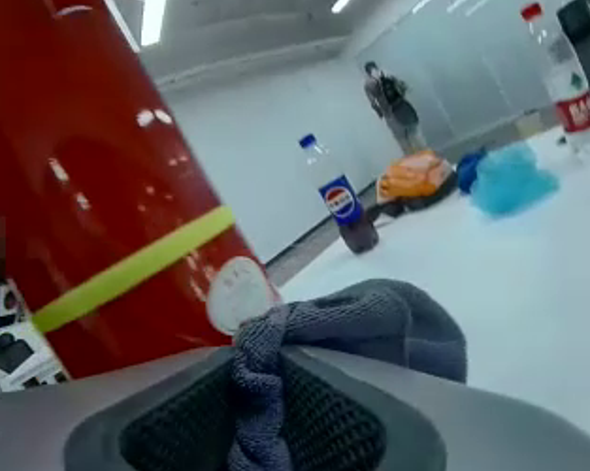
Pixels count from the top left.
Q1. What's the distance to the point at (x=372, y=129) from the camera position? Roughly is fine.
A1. 17 feet

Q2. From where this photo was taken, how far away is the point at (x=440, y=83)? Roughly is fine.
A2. 13 feet

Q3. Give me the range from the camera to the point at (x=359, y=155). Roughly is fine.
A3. 16 feet

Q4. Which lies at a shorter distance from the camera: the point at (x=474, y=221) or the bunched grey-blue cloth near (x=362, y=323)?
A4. the bunched grey-blue cloth near (x=362, y=323)

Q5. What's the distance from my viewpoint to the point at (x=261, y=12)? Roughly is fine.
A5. 13 feet

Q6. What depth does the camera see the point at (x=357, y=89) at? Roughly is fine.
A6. 17 feet

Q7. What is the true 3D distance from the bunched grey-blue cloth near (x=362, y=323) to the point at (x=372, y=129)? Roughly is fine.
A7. 19 feet

